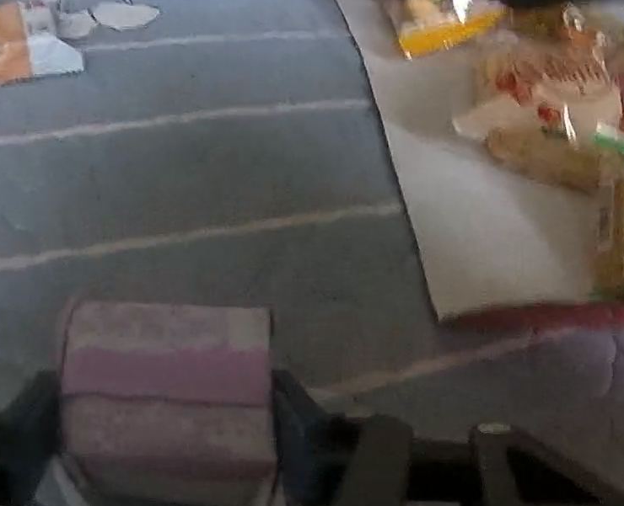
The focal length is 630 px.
<question>What's the range from the camera to the white box at (465, 189), in centimetres? Round it.</question>
<answer>23</answer>
<question>Work out how far the spot at (109, 462) is from the camera's viewpoint. Report lengths in centimetres. Round it.</question>
<answer>11</answer>
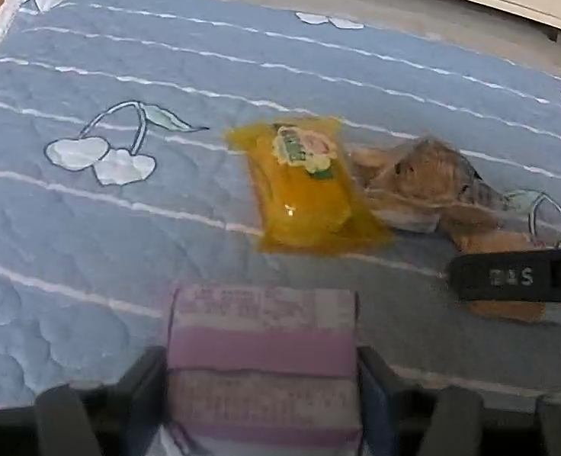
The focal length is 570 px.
<question>What's the range from the camera to the spot at (379, 158), in centimetres? Round it.</question>
<answer>27</answer>
<question>Work out how far the spot at (440, 45) is from the camera's viewpoint. Report lengths in centimetres. Round it.</question>
<answer>49</answer>
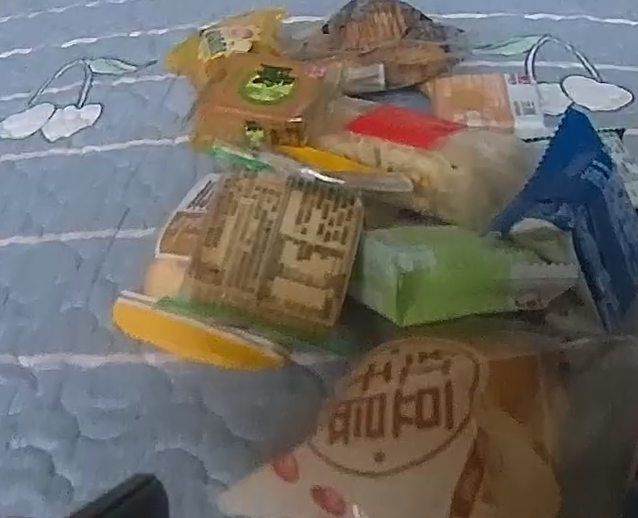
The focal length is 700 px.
<question>What's the range from the camera to the tan bread packet at (429, 466), in centimetres? Round it.</question>
<answer>13</answer>
<question>Work out how far the spot at (398, 227) is from the camera's viewpoint. Report lengths in centimetres. Round it.</question>
<answer>22</answer>
